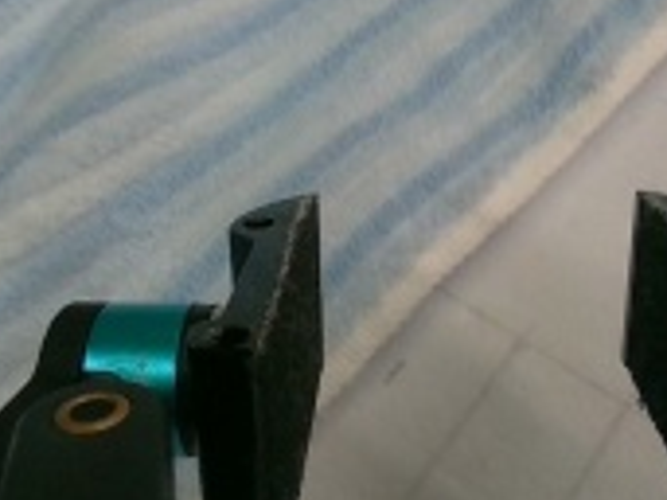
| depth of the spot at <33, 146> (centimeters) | 16 |
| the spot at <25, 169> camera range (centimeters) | 16 |
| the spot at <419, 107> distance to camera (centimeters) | 16 |
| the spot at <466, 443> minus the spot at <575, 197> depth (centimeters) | -2 |
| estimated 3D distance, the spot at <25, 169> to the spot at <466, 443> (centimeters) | 9 |
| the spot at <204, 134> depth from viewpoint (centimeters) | 16 |
